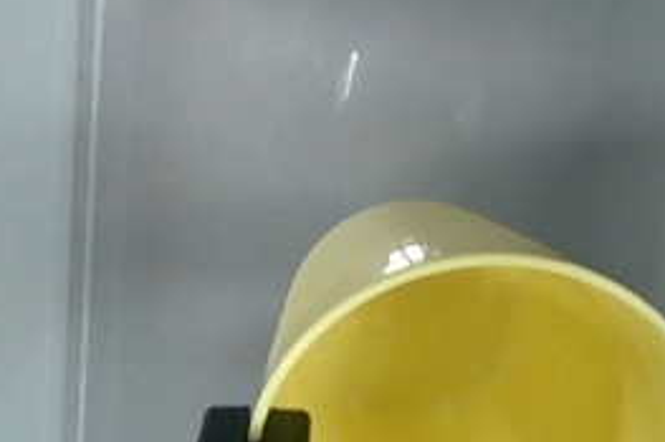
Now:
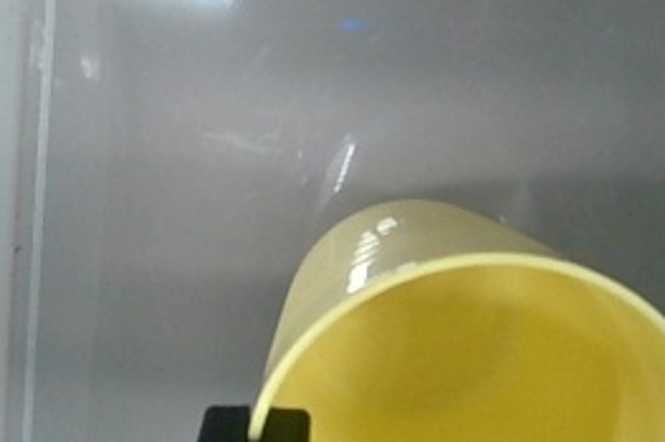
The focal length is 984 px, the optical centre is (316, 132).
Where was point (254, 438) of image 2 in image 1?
on the gripper
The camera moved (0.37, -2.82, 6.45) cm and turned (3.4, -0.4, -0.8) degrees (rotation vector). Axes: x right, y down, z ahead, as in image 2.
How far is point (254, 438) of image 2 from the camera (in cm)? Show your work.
Match in image 1: it moves with the camera, so can't triangulate
Depth ~ 14.9 cm
